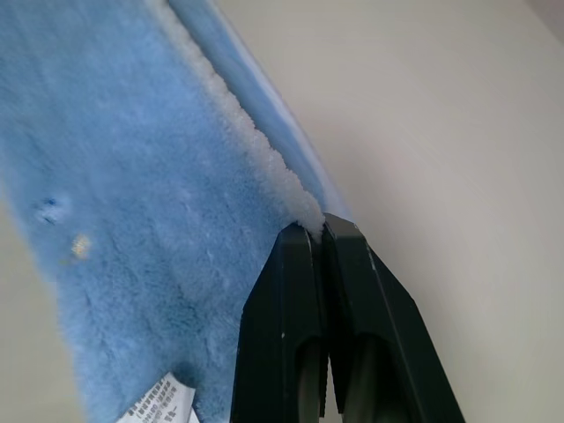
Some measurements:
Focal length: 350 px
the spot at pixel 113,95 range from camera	135 millimeters
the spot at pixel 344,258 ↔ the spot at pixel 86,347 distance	91 millimeters
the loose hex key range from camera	not in view
